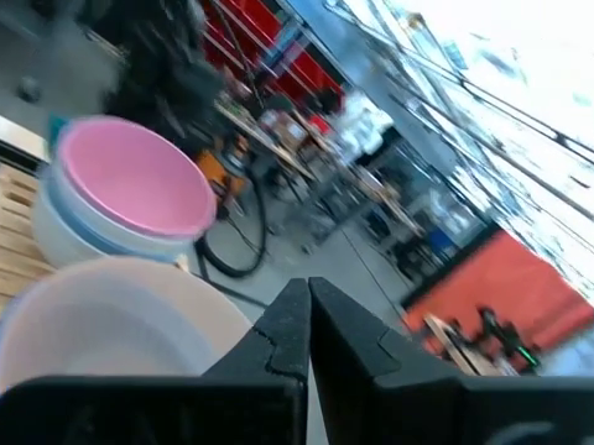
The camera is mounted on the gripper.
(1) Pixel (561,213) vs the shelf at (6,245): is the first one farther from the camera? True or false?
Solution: true
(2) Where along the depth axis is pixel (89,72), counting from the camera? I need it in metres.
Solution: 3.38
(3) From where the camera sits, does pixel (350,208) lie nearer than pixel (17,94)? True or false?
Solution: false
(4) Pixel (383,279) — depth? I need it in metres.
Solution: 5.52
